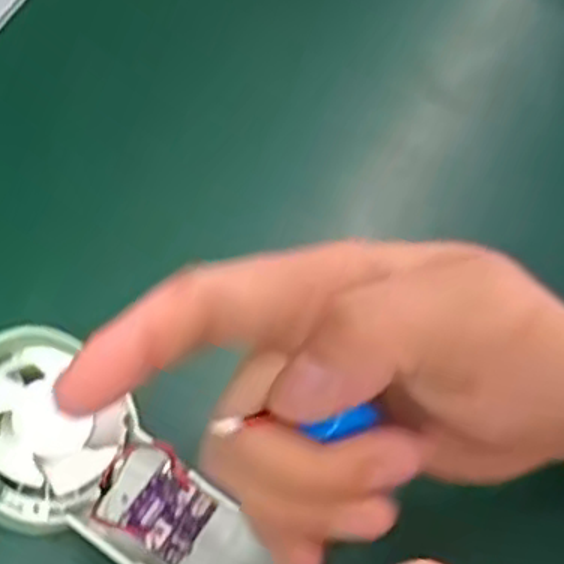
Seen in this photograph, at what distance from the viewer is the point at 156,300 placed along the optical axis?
0.208m

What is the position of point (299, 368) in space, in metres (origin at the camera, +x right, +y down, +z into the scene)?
(0.004, 0.021, 0.208)

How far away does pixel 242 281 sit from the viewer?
0.695ft

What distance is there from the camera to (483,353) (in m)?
0.209

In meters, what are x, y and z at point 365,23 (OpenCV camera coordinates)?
(0.036, -0.118, 0.436)

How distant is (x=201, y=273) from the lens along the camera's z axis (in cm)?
21.5

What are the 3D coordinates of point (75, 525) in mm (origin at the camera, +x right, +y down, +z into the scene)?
(-69, 82, 278)

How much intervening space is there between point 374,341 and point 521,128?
0.530 metres

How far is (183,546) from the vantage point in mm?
289

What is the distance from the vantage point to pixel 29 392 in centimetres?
28.0

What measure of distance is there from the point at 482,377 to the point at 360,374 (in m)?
0.030

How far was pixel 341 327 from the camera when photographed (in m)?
0.206

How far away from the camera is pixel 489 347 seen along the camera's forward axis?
20.8 centimetres

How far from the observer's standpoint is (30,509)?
27.5cm
